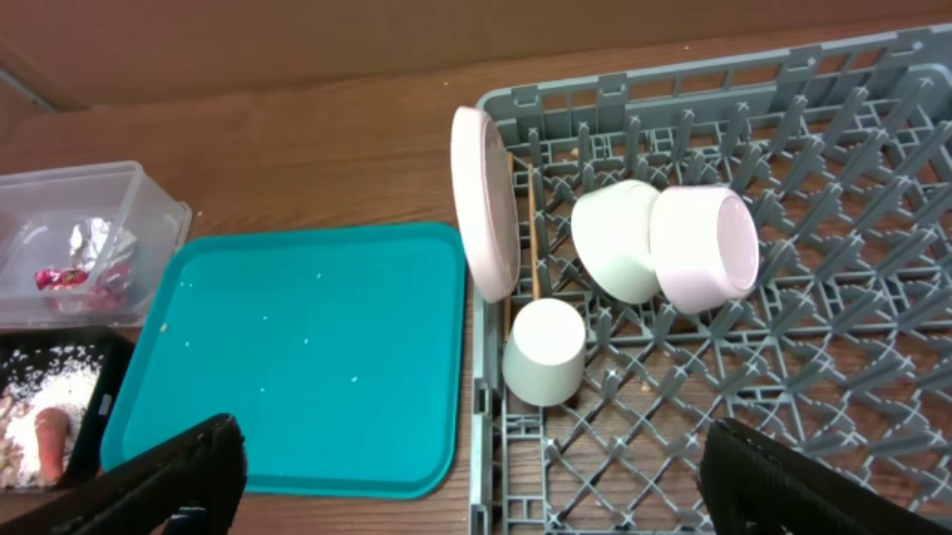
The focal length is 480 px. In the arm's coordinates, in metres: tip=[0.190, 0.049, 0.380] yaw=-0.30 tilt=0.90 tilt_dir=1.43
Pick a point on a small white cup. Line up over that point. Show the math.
Small white cup: pixel (543, 357)
Where the gripper would land: (552, 487)
Gap right in the picture ≈ 0.003 m
Gap up in the picture ≈ 0.089 m
Picture right, in the arm's axes = (cos(yaw), sin(yaw)) = (cos(-0.30), sin(-0.30)) = (0.955, -0.296)
Picture up, in the arm's axes = (-sin(yaw), cos(yaw)) = (0.296, 0.955)
Move = gap right · picture right + gap up · picture up = 0.003 · (0.955, -0.296) + 0.089 · (0.296, 0.955) = (0.029, 0.084) m
Target = tip + move = (0.190, 0.049) + (0.029, 0.084) = (0.219, 0.133) m
Length of the move = √(0.029² + 0.084²) = 0.089 m
Lined up already (within 0.02 m)? 0.089 ≥ 0.02, so no
